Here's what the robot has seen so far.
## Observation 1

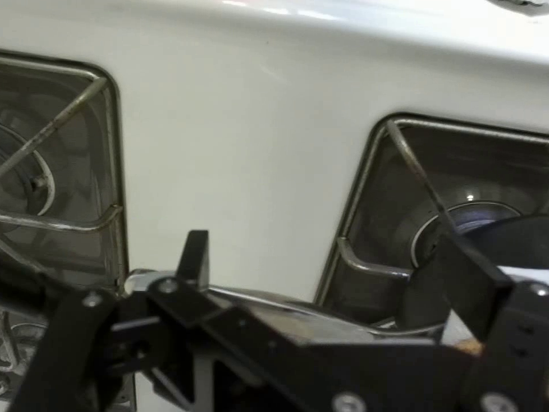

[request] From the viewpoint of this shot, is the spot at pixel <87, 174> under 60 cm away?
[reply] Yes
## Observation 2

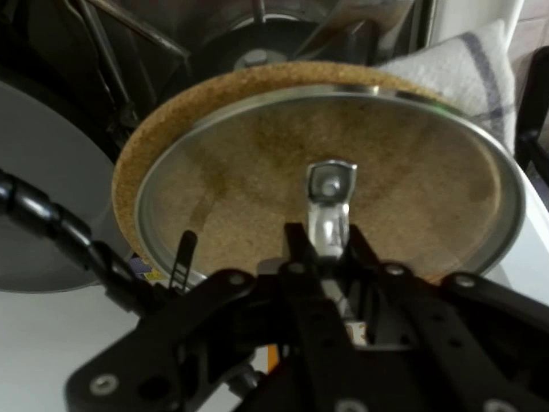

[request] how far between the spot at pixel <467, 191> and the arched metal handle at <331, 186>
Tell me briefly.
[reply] Approximately 6.7 cm.
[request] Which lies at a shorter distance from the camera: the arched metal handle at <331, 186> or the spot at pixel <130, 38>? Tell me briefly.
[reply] The arched metal handle at <331, 186> is nearer.
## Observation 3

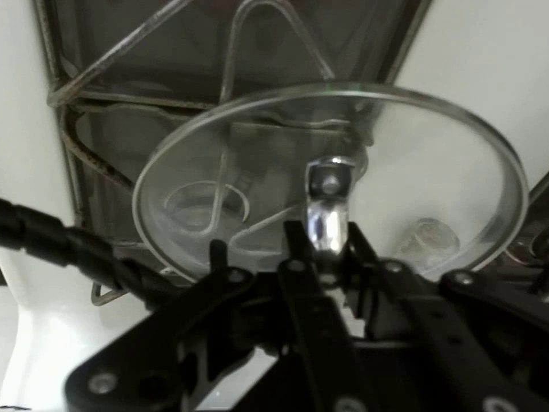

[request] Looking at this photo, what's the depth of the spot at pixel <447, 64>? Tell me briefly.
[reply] Looks like 28.1 cm.
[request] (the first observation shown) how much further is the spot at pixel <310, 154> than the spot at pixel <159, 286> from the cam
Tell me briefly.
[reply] Approximately 18.2 cm.
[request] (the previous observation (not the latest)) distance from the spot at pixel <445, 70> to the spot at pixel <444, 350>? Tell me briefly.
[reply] Close to 10.7 cm.
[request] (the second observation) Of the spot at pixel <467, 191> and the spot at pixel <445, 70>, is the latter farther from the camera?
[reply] No
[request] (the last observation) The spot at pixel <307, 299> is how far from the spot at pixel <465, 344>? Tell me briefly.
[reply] I'd say 3.5 cm.
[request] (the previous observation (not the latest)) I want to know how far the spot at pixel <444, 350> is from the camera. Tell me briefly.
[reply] Roughly 8.8 cm from the viewpoint.
